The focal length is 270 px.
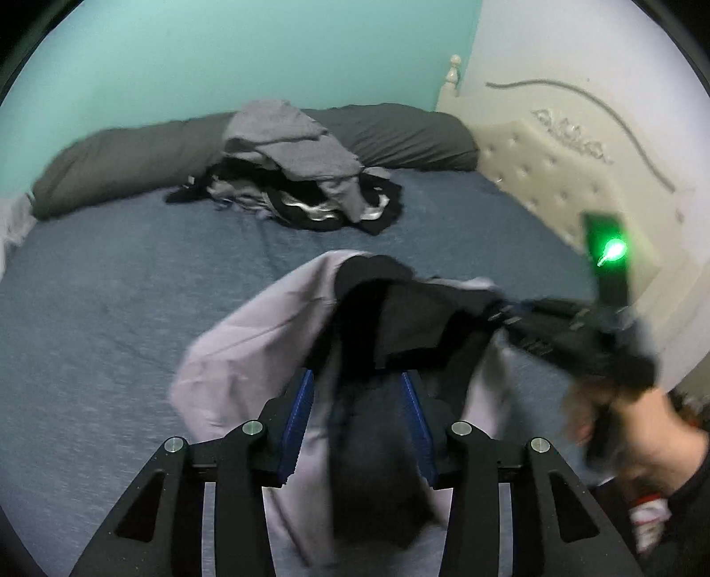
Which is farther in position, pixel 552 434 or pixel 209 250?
pixel 209 250

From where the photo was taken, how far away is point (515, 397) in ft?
1.21

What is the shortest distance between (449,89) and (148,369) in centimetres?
156.1

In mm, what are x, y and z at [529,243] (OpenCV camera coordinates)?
(540, -175, 706)

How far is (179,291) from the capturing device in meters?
0.41

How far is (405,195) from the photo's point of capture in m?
0.79

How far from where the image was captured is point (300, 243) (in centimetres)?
55.5

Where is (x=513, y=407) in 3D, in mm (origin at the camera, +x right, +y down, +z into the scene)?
(251, 170, 354)

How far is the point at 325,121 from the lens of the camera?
0.77m

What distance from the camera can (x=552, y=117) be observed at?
0.62m

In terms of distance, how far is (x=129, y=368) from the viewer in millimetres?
296

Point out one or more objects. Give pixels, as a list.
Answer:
- pale shorts (248, 346)

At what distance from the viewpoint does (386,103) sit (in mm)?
927

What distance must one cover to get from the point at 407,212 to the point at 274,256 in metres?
0.39

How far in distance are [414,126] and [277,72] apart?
1.941ft

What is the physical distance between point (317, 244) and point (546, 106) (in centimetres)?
98.1

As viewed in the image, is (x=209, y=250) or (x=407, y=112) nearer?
(x=209, y=250)

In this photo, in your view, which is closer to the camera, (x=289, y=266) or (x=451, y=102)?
(x=289, y=266)
